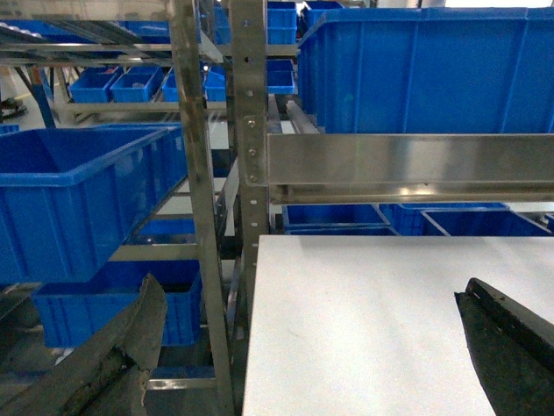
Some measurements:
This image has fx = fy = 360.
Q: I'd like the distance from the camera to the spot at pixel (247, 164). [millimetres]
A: 623
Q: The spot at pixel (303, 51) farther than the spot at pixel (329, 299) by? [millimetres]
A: 288
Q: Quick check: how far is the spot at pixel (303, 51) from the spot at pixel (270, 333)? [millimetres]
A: 584
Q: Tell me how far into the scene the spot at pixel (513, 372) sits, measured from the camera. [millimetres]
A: 77
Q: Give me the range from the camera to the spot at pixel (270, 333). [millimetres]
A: 410
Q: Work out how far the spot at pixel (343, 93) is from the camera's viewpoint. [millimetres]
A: 464
